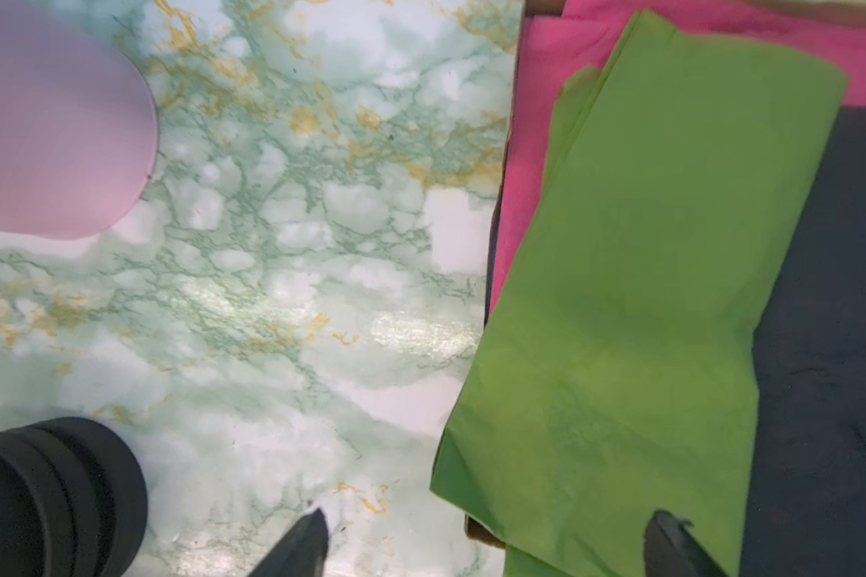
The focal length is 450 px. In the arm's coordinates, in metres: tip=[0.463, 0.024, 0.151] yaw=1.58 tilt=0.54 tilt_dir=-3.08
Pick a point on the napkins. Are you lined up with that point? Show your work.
Napkins: pixel (662, 277)
Going straight down, the gripper lands at: (483, 436)
Offset right in the image ~ 0.068 m
Offset up in the image ~ 0.055 m
Image right, in the arm's axes = (cos(yaw), sin(yaw)) = (cos(1.58), sin(1.58)) = (-0.009, 1.000)
Image up, in the arm's axes = (-sin(yaw), cos(yaw)) = (-1.000, -0.009)
Move = offset right * image right + offset up * image up = 0.068 * (-0.009, 1.000) + 0.055 * (-1.000, -0.009) = (-0.056, 0.068) m
Goal = tip + move = (0.463, 0.024) + (-0.056, 0.068) = (0.407, 0.092) m
Distance to move = sqrt((-0.056)**2 + 0.068**2) = 0.088 m
Lined up (within 0.02 m)? 0.088 >= 0.02, so no
